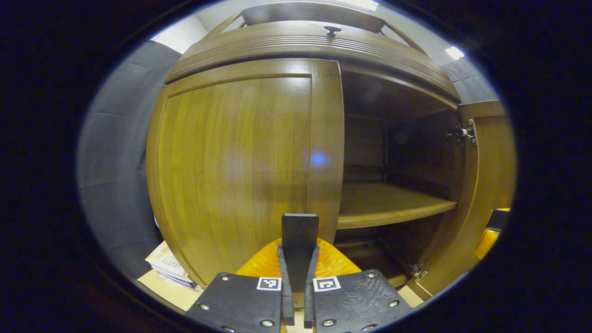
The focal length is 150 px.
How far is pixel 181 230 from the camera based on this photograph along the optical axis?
5.43 inches

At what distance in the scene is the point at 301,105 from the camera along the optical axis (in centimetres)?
12.1

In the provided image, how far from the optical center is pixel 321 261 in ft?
0.297

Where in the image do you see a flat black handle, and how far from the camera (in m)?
(299, 241), 0.110 m

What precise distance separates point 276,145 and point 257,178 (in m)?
0.037

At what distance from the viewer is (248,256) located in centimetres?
13.7

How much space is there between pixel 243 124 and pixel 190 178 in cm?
8.7

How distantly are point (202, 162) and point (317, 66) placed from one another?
0.529 ft

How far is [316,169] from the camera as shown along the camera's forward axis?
0.124 meters

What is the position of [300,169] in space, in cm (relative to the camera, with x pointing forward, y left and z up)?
(12.5, -0.4, 0.0)

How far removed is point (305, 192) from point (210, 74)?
186 mm

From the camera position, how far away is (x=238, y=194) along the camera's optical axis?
0.430 ft

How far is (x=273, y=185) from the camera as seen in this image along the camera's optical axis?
12.8cm

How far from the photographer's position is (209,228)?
136 millimetres

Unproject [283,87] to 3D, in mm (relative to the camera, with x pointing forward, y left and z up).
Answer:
(120, 11, 87)
